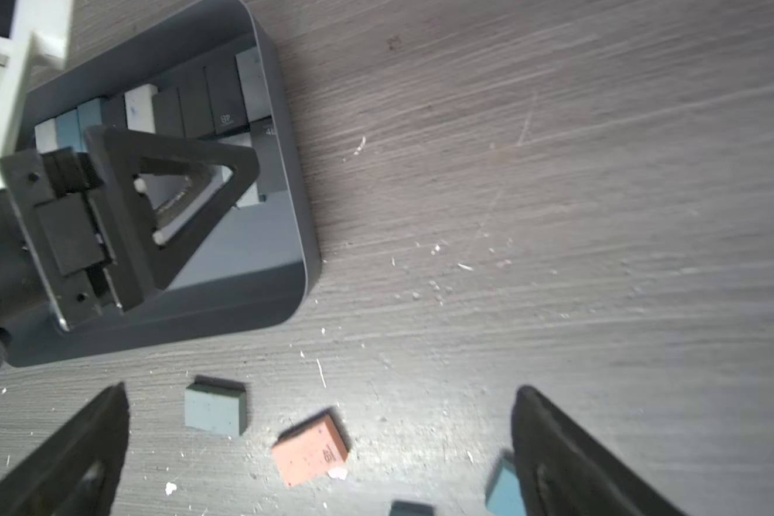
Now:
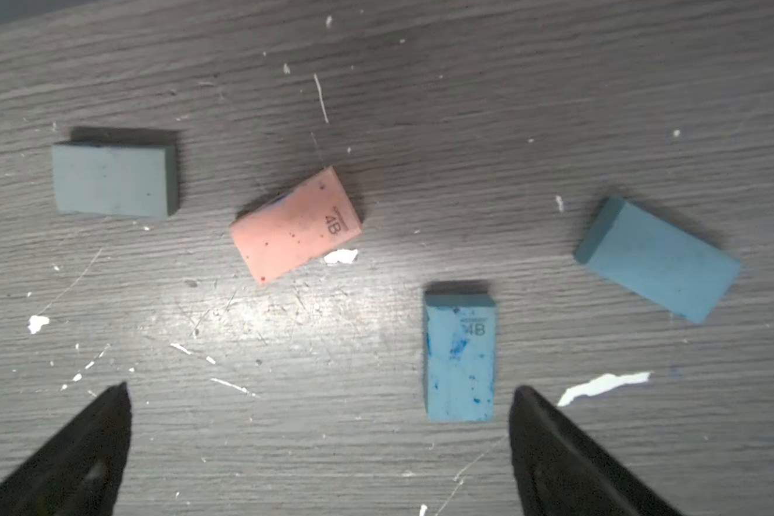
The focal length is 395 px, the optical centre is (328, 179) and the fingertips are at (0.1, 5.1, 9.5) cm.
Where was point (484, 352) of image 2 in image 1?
out of view
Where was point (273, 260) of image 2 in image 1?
[295, 473]
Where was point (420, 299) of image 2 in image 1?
[388, 510]
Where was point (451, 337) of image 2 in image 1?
out of view
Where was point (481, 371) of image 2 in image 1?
out of view
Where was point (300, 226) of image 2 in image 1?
[309, 454]
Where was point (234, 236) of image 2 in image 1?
[273, 455]
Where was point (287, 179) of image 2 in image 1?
[304, 418]
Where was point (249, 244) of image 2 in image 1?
[281, 461]
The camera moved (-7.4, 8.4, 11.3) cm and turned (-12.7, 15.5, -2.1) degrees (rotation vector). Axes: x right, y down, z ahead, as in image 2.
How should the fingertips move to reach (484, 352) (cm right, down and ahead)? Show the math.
Same point in image 1: out of view, so can't triangulate
Estimated depth ≈ 14.4 cm
Right of the camera ≈ 5.7 cm
Down from the camera ≈ 5.9 cm
Offset = (right, down, depth) − fingertips = (5.7, 5.9, 14.4) − (0.1, 5.1, 9.5) = (5.6, 0.8, 4.9) cm
Between the fingers? no
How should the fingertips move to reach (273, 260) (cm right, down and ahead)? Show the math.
Same point in image 1: (295, 473)
Lens distortion: small, but non-square pixels can throw off triangulation
Estimated depth ≈ 14.6 cm
Right of the camera ≈ -2.0 cm
Down from the camera ≈ 2.8 cm
Offset = (right, down, depth) − fingertips = (-2.0, 2.8, 14.6) − (0.1, 5.1, 9.5) = (-2.1, -2.3, 5.1) cm
Between the fingers? no
